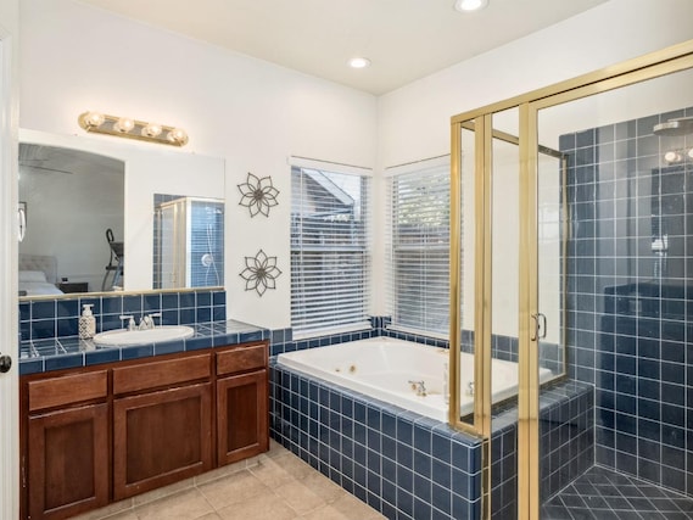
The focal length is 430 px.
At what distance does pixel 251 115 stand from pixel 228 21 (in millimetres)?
686

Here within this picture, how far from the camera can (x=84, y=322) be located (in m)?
2.61

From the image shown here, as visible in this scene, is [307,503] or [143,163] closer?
[307,503]

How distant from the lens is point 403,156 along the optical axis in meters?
3.79

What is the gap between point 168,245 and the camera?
299cm

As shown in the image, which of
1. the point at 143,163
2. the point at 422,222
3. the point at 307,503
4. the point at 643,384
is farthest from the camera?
the point at 422,222

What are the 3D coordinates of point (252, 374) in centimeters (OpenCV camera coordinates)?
(-60, 74, 282)

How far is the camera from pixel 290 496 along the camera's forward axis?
246 centimetres

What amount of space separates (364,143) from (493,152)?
207 cm

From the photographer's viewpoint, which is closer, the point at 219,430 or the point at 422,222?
the point at 219,430

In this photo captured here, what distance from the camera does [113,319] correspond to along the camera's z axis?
2.78 metres

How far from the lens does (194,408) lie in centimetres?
259

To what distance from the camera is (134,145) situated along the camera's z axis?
9.36 ft

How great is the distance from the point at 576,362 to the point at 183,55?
10.1 feet

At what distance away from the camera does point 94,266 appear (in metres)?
2.71

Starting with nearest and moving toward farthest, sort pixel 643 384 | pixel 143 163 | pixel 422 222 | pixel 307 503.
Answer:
pixel 643 384 < pixel 307 503 < pixel 143 163 < pixel 422 222

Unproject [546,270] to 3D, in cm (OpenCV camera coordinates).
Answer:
(93, 5, 199)

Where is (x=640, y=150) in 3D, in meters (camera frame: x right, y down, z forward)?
(1.30, -0.49, 1.88)

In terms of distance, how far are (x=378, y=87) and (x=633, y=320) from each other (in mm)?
2821

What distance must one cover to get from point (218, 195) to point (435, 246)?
1735 mm

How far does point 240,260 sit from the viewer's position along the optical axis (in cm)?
328

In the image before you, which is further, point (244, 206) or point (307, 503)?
point (244, 206)

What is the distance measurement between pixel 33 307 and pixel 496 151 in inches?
104
